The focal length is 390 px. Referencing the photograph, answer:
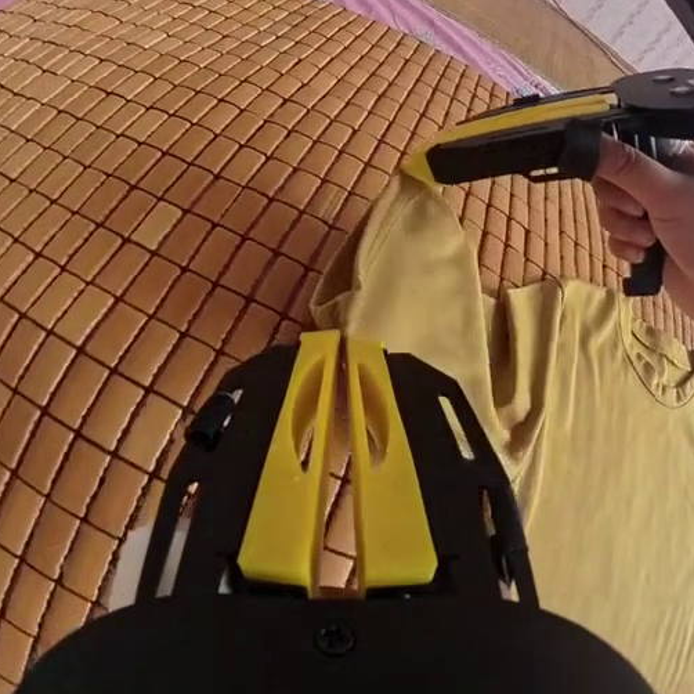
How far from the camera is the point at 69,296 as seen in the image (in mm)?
196

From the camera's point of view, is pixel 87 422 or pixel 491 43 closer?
pixel 87 422

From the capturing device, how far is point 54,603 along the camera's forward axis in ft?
0.462

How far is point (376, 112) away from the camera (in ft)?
1.108

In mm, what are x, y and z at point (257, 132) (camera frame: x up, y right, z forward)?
(174, -74, 283)

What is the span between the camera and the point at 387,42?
0.405 meters

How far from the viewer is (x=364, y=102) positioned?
33.8 centimetres

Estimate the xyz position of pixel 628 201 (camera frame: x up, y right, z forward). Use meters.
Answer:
(0.071, 0.140, 0.154)

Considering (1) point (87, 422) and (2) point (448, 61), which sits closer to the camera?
(1) point (87, 422)

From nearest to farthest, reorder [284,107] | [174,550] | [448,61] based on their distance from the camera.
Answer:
[174,550], [284,107], [448,61]

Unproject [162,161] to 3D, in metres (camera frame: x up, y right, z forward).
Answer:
(0.135, -0.136, 0.247)

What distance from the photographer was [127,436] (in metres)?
0.185

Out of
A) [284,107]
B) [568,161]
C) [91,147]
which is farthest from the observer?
[284,107]

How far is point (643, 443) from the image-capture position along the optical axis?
1.015ft

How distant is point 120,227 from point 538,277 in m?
0.342

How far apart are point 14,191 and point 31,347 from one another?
0.125m

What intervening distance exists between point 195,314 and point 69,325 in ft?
0.251

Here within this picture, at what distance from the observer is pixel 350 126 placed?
318 mm

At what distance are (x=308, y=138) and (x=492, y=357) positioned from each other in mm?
231

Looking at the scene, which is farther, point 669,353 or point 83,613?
point 669,353

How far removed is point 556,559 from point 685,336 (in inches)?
15.11

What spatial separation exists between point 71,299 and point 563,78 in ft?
2.861

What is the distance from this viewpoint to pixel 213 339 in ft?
0.715
